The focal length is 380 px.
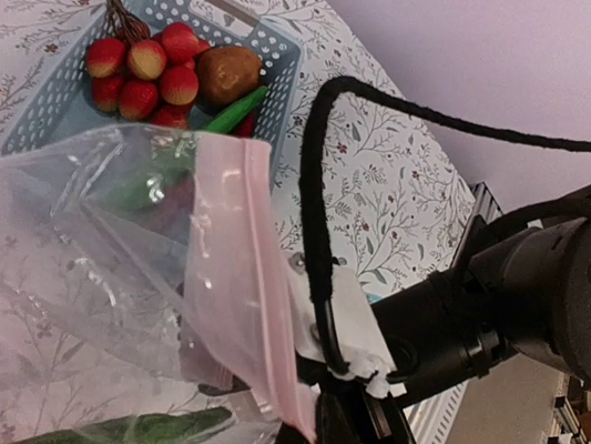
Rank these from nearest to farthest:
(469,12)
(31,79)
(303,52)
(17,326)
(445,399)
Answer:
1. (17,326)
2. (31,79)
3. (303,52)
4. (445,399)
5. (469,12)

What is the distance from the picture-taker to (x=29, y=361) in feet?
0.752

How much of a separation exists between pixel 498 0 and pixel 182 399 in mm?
745

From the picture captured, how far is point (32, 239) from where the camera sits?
0.259m

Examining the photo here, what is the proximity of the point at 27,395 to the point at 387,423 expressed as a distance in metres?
0.261

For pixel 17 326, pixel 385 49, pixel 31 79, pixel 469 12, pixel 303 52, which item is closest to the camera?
pixel 17 326

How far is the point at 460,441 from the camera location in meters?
0.452

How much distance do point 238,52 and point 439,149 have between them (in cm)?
46.2

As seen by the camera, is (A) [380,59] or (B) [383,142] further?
(A) [380,59]

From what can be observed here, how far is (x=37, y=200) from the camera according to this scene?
0.870 ft

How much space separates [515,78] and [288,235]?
1.743ft

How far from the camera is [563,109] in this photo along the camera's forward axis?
56.2 cm

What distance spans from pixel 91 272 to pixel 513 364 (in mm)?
702

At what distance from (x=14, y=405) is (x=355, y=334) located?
0.265 meters

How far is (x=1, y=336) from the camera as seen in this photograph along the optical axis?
8.76 inches

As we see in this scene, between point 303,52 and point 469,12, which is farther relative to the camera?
point 469,12

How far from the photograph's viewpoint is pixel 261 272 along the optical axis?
3.89 inches

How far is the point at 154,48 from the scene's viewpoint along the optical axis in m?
0.293

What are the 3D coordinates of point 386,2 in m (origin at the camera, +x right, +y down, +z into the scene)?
(0.175, -0.431, 0.644)

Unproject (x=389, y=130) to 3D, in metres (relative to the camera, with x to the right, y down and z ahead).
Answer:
(0.157, -0.154, 0.609)

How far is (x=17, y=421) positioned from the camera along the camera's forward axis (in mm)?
206

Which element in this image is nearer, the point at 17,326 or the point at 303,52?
the point at 17,326

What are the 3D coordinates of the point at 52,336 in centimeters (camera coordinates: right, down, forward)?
(-19.1, 9.0, 24.6)
